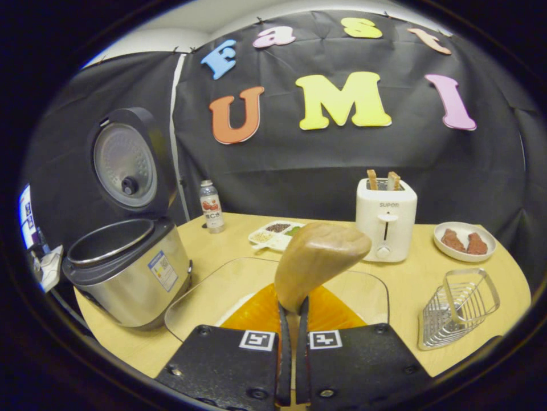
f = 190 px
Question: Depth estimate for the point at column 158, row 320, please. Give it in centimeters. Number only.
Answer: 18.3

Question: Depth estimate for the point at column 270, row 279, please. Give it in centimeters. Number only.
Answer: 34.5

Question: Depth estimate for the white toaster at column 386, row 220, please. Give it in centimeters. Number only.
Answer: 29.1

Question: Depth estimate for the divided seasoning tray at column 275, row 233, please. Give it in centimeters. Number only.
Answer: 54.6

